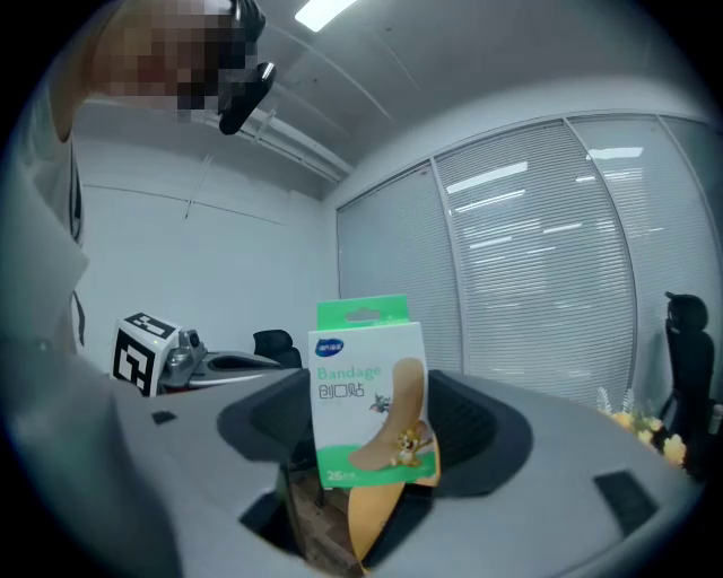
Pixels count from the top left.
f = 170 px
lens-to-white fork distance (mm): not in view
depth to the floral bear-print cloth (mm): floral bear-print cloth not visible
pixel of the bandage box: (364, 413)
